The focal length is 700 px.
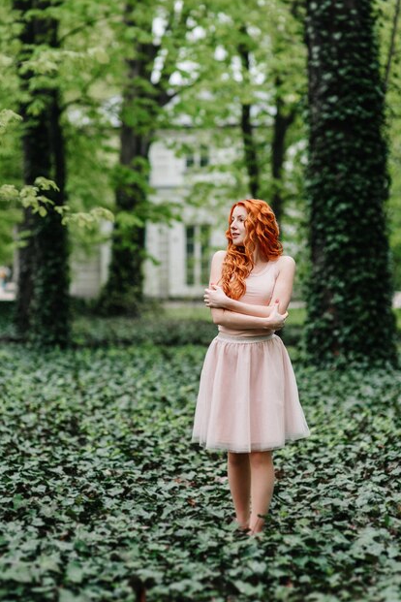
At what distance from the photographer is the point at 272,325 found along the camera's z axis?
4219 millimetres

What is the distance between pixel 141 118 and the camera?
1496 centimetres

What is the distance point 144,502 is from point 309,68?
865 cm

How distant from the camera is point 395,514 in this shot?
4839mm

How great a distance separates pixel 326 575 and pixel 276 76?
13.4m

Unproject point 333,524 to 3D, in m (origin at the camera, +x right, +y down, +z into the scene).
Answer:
(0.89, 1.50, 4.69)

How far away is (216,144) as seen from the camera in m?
24.0

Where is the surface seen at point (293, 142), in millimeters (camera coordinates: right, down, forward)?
(2744, -4663, 20628)

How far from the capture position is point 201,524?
4690 millimetres

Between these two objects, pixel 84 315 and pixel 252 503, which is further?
pixel 84 315

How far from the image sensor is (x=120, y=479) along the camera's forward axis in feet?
19.1

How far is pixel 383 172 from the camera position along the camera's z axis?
37.6 ft

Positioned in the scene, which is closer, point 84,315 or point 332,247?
point 332,247

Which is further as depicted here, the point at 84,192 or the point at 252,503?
the point at 84,192

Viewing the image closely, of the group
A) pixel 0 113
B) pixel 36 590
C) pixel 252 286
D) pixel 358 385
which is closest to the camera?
pixel 36 590

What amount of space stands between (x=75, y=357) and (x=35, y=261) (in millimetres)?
2318

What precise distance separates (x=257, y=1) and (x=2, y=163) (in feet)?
24.4

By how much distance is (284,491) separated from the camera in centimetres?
554

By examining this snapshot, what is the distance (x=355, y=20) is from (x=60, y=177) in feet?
21.4

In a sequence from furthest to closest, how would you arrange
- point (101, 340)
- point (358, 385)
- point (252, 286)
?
point (101, 340) > point (358, 385) > point (252, 286)

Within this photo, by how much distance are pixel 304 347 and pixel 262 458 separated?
7420 millimetres

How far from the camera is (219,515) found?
4.92 meters

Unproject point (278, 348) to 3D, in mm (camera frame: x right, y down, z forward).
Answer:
(491, 299, 4426)
